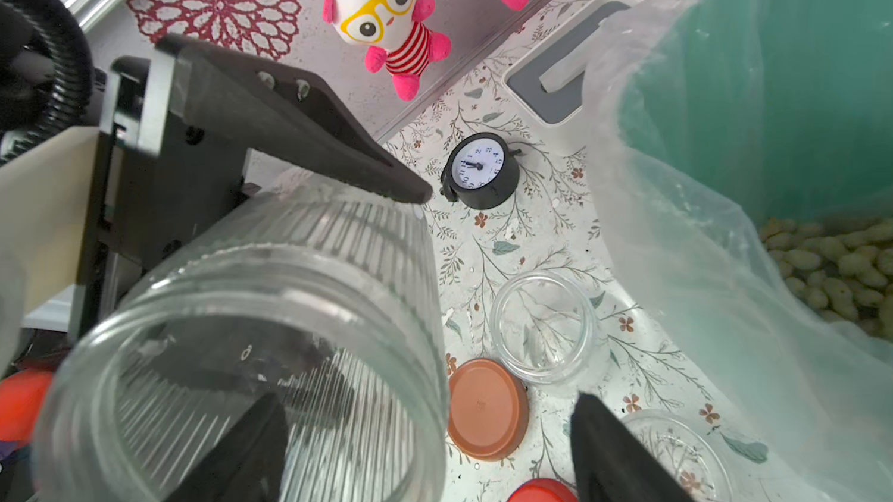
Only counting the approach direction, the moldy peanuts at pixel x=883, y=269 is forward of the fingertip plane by 0.153 m.
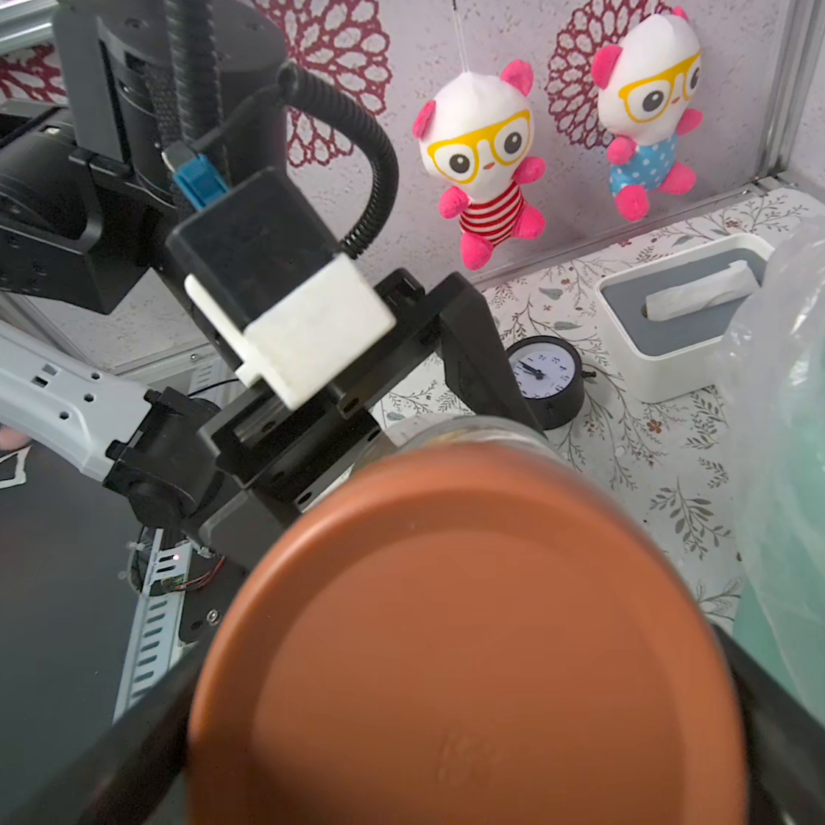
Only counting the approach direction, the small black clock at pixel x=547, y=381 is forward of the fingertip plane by 0.369 m.
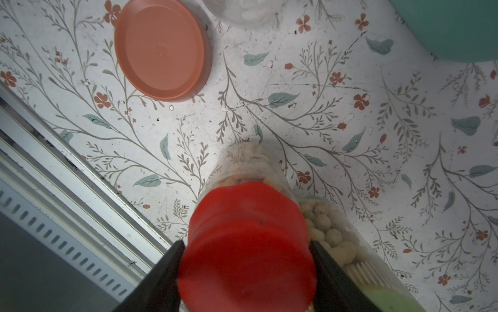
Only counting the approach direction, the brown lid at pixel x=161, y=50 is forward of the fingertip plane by 0.114 m.
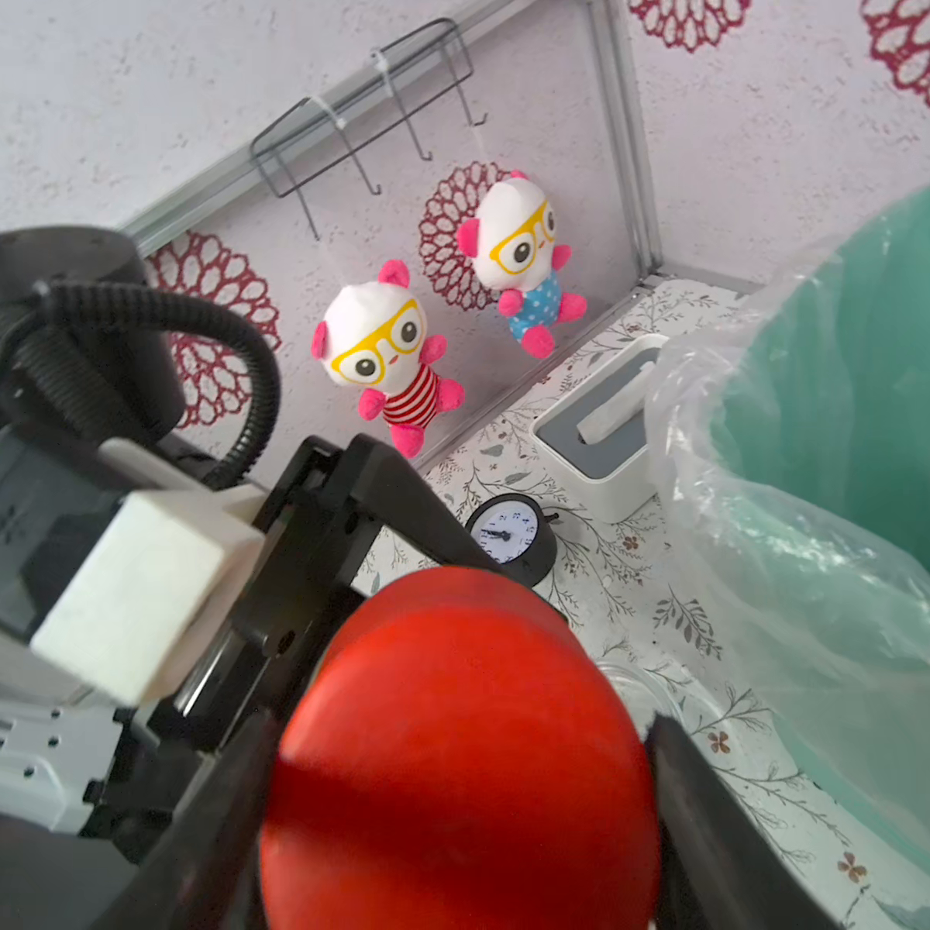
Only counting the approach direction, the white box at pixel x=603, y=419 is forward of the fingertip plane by 0.398 m.
